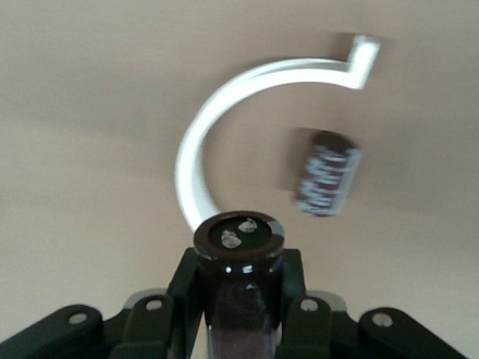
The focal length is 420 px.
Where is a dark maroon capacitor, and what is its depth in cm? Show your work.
Location: (333, 156)
Edge pixels: (316, 215), (339, 134)
Size in the image = √((339 - 316)² + (215 - 134)²) = 84 px
Physical size ≈ 5.2 cm
Distance from the camera = focal length × physical size / size in the image = 420 × 5.2 / 84 = 26.0 cm
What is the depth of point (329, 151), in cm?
24.3
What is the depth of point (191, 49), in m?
0.254
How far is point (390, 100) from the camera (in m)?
0.253
